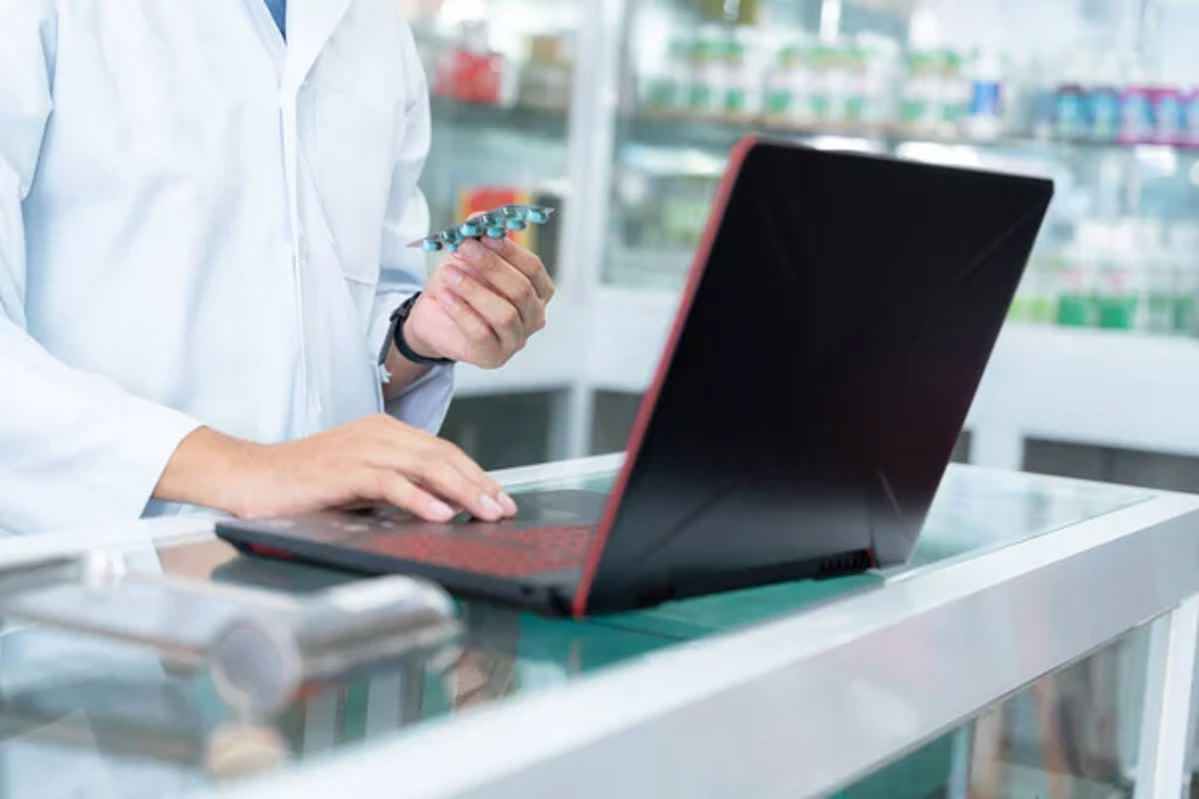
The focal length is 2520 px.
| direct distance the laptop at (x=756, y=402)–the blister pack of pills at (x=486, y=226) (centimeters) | 32 |
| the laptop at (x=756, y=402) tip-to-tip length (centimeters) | 41 |
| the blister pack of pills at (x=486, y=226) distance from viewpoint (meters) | 1.68 |
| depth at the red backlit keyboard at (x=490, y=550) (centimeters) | 149 |
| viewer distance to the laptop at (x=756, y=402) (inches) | 56 |
